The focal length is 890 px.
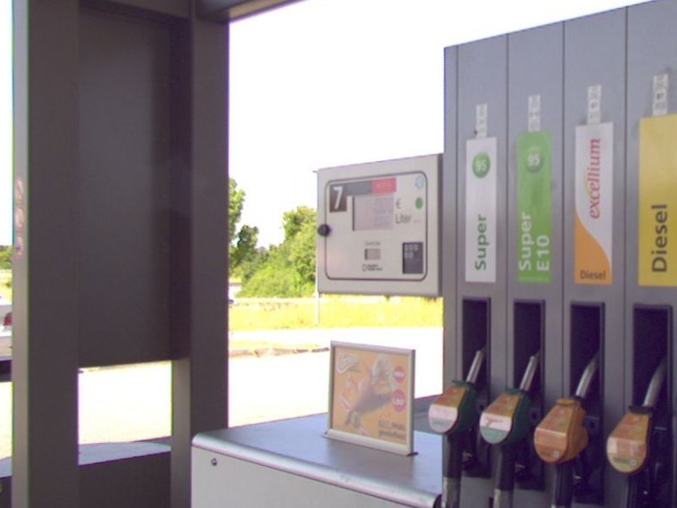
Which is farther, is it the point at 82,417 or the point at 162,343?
the point at 82,417

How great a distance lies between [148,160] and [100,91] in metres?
0.36

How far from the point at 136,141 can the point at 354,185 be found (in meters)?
2.06

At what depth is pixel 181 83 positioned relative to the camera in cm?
426

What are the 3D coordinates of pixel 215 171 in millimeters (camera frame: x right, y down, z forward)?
(-543, -364, 4206)

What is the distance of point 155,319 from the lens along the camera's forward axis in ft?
14.0

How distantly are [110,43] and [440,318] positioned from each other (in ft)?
80.8

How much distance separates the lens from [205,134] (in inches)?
165

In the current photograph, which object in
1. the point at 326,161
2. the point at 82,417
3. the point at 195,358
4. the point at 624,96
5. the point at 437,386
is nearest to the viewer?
the point at 624,96

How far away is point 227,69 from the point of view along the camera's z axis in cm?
425

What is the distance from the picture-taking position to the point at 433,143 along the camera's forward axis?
2099 mm

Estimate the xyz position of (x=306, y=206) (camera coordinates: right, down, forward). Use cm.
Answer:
(-8, -12, 244)

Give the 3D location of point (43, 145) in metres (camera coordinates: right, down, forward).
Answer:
(-1.14, -0.42, 3.76)

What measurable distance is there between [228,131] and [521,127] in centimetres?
246

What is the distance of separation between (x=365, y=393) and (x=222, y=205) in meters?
6.98

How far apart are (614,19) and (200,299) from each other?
2854 mm

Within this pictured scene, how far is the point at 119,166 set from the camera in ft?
13.7

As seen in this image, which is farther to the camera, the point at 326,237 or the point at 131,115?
the point at 131,115

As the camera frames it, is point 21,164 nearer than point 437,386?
Yes

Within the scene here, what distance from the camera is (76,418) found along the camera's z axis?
970 centimetres

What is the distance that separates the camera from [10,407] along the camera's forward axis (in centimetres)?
1067

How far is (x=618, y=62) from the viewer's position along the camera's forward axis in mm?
1797

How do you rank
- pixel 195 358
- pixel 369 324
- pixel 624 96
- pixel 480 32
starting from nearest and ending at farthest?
pixel 624 96 < pixel 480 32 < pixel 195 358 < pixel 369 324
